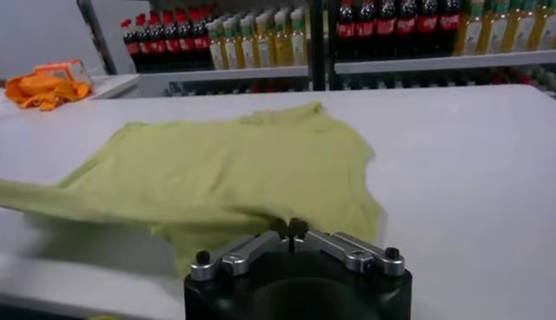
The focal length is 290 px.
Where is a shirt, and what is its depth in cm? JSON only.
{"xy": [227, 170], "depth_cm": 46.2}
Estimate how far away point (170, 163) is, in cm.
49.9
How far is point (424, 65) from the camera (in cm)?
106.4
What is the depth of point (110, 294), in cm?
30.1
